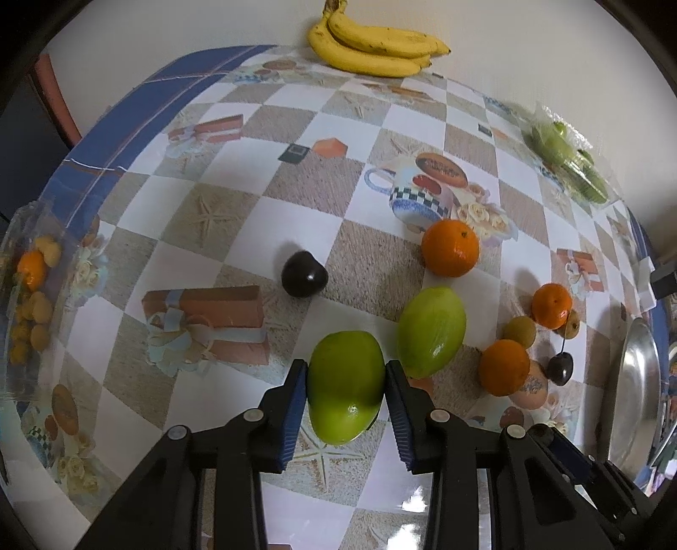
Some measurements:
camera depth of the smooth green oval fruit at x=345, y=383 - 101 millimeters
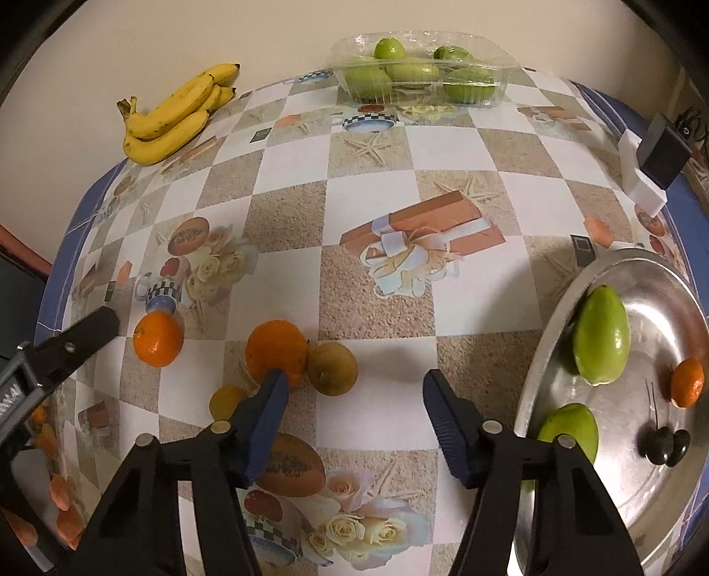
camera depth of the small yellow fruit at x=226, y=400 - 133 millimeters
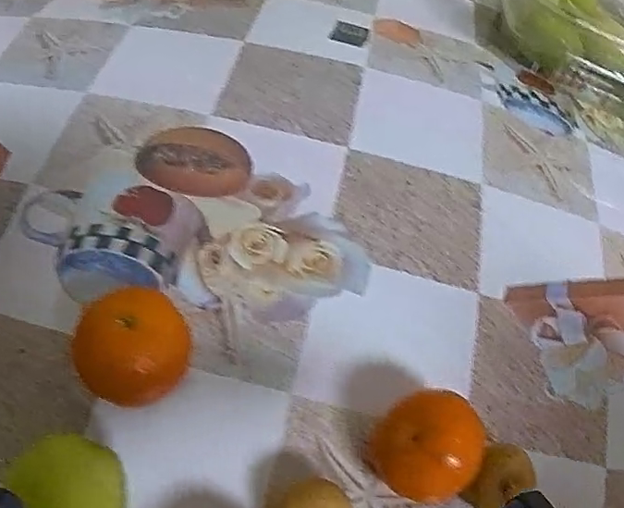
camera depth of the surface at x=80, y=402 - 185 millimeters
